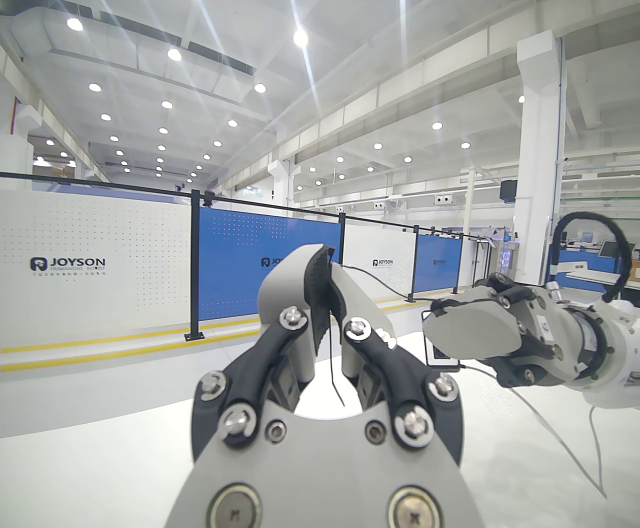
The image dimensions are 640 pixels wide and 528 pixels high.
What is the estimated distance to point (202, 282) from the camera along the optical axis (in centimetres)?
185.9

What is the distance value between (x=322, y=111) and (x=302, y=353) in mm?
6660

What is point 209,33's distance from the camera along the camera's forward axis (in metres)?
3.655

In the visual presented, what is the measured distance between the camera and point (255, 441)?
2.45 inches

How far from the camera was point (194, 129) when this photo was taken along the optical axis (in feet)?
19.777

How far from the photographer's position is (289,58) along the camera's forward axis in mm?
4333

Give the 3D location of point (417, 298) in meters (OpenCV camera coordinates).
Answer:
(1.391, 0.518, 3.581)

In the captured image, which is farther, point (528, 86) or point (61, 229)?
point (528, 86)

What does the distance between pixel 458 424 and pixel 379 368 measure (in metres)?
0.027

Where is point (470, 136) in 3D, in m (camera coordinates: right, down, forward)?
(3.480, -3.067, 5.564)

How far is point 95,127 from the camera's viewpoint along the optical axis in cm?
539.8

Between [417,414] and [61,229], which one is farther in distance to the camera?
[61,229]

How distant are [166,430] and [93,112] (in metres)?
7.690

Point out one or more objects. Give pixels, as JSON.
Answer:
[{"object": "zip tie", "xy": [330, 345]}]

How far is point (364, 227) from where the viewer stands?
110.60 inches

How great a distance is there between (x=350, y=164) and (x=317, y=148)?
1.101 meters

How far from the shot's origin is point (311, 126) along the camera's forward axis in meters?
6.180

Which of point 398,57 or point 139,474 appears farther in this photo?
point 398,57
